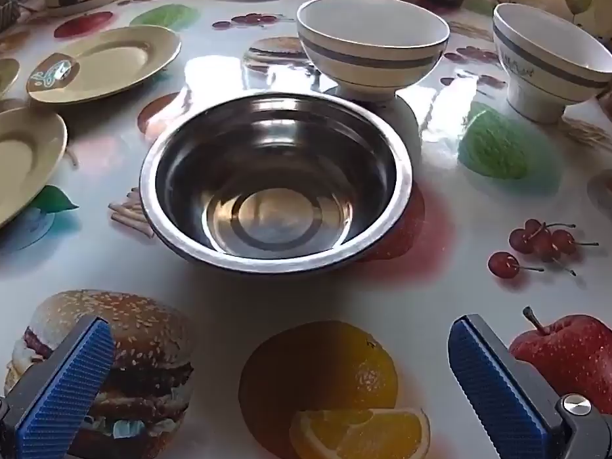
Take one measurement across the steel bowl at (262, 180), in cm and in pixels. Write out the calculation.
Real size ≈ 12.5 cm
Opposite edges: (140, 183), (411, 183)
Size in the image = 411 − 140 = 271 px
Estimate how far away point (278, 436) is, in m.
0.137
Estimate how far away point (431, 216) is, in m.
0.213
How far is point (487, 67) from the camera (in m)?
0.338
